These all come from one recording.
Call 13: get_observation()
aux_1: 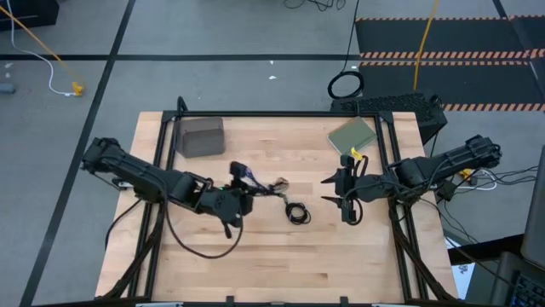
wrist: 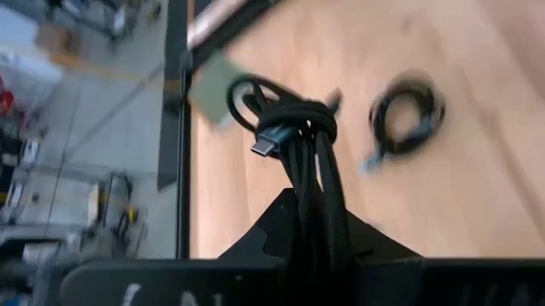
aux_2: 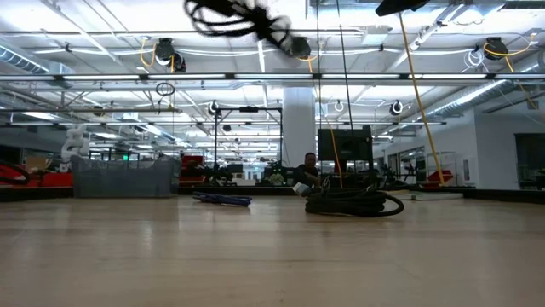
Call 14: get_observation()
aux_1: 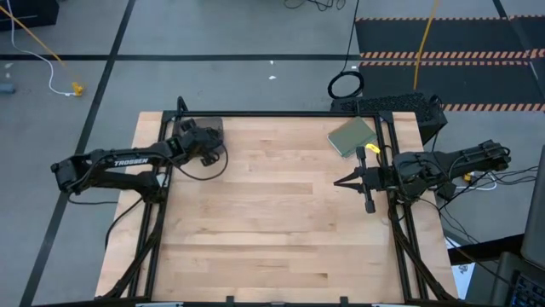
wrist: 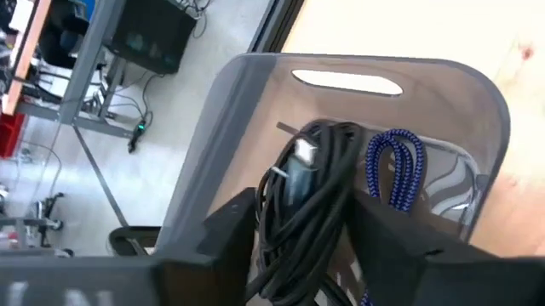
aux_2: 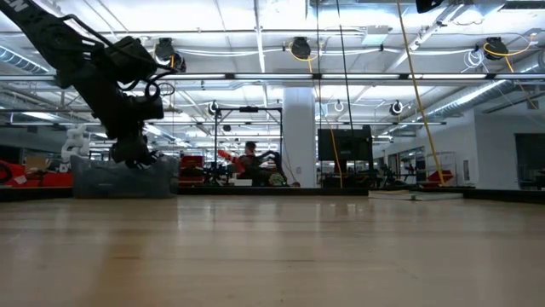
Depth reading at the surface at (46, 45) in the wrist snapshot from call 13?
~448 cm.
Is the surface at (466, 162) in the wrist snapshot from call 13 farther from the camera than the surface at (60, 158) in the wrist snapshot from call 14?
No.
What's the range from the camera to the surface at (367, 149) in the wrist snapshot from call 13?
~35 cm.
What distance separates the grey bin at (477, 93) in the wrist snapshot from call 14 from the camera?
~15 cm.
